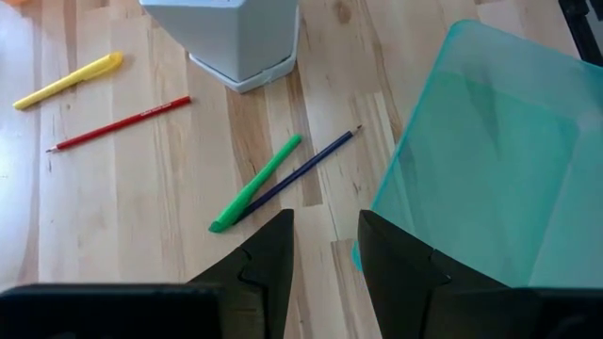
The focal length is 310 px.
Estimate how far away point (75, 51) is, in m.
0.37
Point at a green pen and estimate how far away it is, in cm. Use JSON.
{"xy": [231, 212], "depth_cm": 31.5}
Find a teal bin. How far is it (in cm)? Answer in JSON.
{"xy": [491, 191], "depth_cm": 31.6}
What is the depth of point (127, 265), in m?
0.32
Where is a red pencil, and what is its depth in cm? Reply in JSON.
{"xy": [118, 125], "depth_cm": 34.7}
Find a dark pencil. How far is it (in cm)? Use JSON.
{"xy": [346, 137], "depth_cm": 33.2}
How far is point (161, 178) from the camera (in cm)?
33.4
